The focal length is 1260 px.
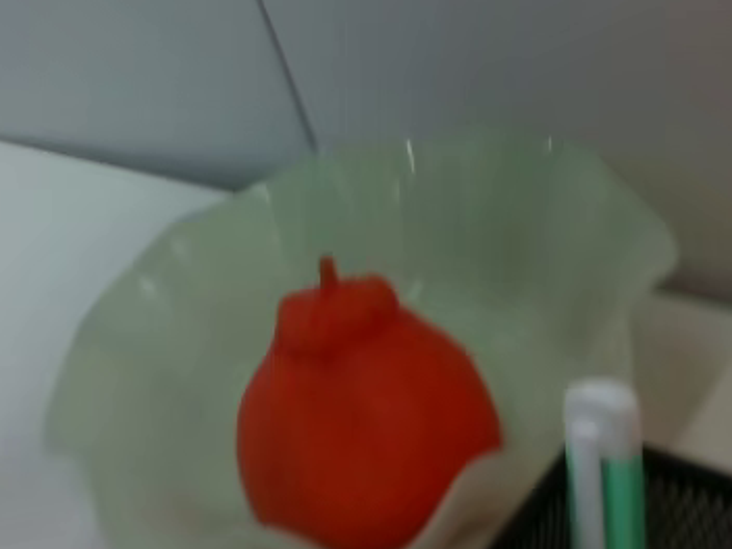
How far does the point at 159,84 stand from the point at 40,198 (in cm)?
11.6

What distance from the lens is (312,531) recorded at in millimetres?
393

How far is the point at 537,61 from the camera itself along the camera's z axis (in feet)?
1.535

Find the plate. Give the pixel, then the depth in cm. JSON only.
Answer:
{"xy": [123, 379], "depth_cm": 46.5}

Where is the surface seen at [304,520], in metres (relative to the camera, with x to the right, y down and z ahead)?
(-0.019, 0.076, 0.393)

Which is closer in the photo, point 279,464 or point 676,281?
point 279,464

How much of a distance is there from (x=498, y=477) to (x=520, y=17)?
169mm

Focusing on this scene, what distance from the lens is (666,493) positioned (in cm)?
28.0

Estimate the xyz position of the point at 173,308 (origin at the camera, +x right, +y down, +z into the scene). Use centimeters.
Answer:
(-7.6, 1.4, 49.6)

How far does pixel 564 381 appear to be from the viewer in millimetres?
446

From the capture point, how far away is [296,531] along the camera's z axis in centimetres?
39.8

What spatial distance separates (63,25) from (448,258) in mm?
279

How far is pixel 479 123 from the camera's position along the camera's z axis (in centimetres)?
50.8

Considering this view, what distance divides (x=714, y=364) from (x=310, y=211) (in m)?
0.168

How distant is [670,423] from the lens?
426 millimetres

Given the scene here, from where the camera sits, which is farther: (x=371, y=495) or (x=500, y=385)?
(x=500, y=385)

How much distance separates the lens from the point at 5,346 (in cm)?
58.6

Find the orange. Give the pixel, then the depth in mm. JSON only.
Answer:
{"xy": [360, 419], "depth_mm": 387}

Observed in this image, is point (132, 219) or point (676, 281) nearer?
point (676, 281)
